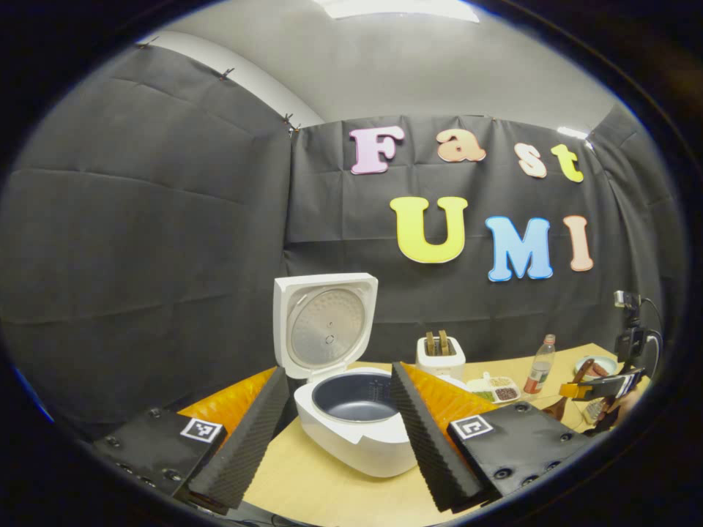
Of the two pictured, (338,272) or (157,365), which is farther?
(338,272)

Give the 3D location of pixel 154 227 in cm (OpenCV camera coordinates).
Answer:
(-62.6, -13.6, 54.3)

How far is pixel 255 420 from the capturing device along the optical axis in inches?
3.09

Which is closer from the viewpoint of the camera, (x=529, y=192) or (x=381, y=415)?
(x=381, y=415)

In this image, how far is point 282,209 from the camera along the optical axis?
122.9 cm

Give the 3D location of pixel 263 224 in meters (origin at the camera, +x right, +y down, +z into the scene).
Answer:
(-0.432, -0.221, 1.079)

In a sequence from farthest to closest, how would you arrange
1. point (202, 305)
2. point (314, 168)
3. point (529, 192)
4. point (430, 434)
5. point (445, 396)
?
point (314, 168), point (529, 192), point (202, 305), point (445, 396), point (430, 434)

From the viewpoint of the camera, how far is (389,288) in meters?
1.033

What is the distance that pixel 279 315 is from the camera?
1.449 feet

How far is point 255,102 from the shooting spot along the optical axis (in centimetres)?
100.7

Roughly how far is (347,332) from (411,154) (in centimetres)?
105.7

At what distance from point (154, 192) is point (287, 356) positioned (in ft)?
2.322

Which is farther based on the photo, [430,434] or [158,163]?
[158,163]

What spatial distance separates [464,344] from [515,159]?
1.092m

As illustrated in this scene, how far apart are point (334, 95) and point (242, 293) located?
116.99 inches

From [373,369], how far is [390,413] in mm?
150

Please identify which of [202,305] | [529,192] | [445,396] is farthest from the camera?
[529,192]

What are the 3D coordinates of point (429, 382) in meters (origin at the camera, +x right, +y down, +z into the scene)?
(0.047, 0.079, 0.115)

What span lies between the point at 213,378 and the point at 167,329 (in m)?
0.312

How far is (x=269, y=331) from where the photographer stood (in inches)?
40.76

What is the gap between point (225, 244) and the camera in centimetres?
86.4

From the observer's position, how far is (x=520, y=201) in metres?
0.880

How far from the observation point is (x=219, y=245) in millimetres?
829
